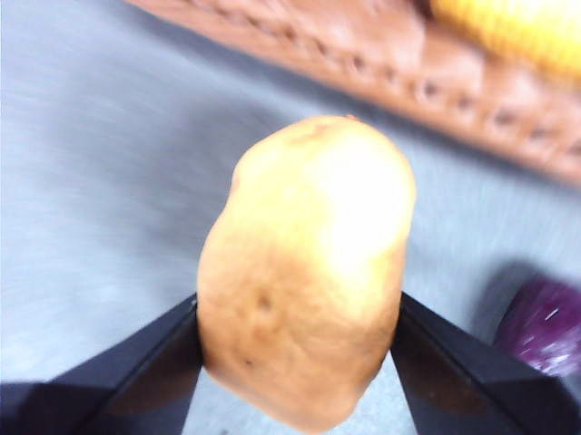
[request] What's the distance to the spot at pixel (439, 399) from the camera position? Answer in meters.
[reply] I'd estimate 0.116 metres.
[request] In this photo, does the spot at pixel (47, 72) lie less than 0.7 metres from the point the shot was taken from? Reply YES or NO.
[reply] YES
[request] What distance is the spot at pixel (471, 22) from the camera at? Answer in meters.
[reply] 0.164 metres.
